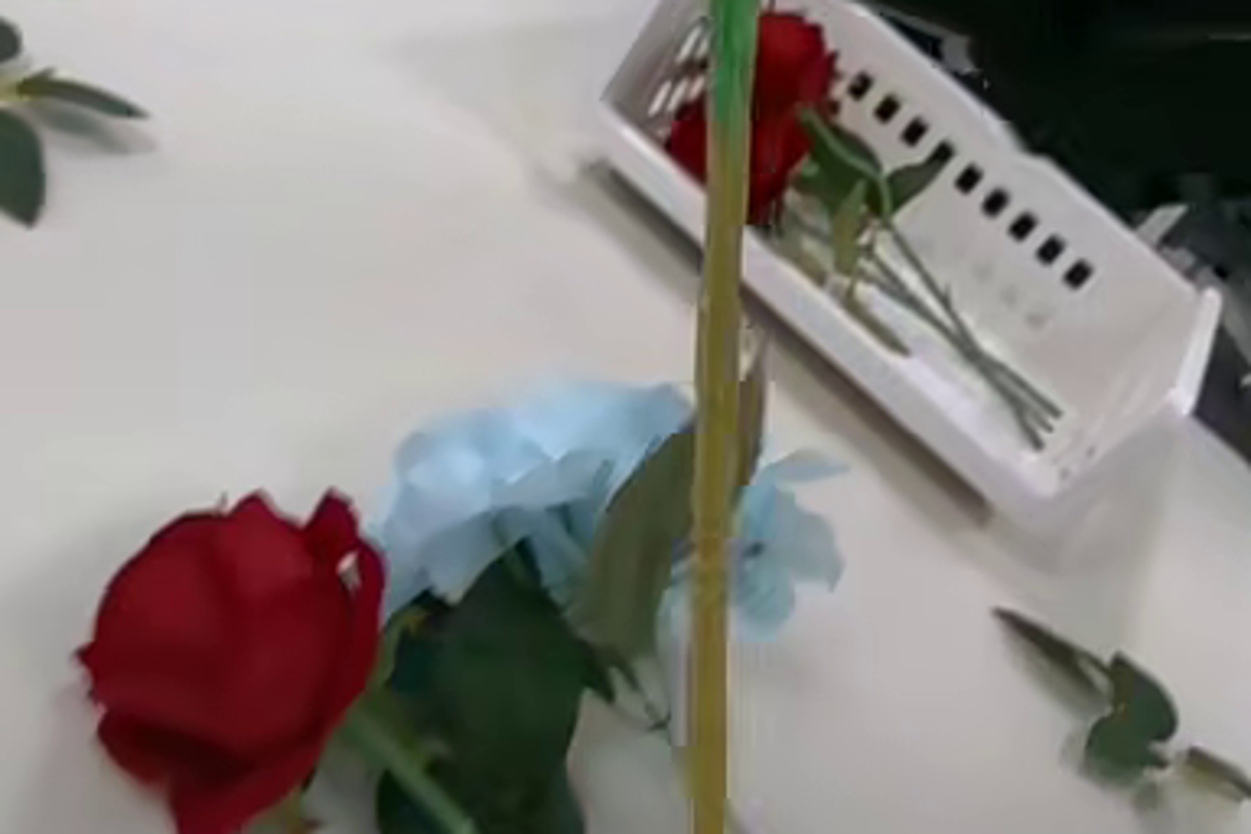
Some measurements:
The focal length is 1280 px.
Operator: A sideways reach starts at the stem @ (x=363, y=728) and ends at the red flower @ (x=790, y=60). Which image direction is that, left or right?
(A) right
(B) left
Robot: A
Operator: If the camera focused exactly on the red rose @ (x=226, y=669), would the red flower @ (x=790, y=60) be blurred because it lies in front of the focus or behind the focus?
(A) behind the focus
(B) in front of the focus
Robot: A
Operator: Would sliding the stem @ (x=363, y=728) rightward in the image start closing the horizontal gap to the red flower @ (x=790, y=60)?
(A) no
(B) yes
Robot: B
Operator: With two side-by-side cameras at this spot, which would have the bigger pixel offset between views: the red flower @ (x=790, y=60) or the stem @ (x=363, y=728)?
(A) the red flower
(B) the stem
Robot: B
